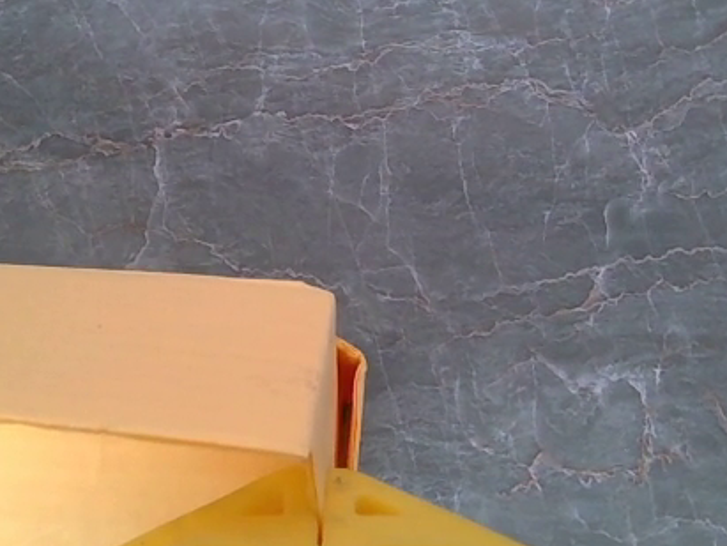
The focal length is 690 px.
[INFO] the point at <78, 234> range from camera (inches): 8.1
[INFO] the point at <605, 50> z-depth (inches): 8.6
[INFO] the point at <485, 391> camera range (inches): 8.0
[INFO] depth reading for the point at <710, 221> (inches): 8.3
[INFO] the point at <156, 506> camera range (inches): 3.4
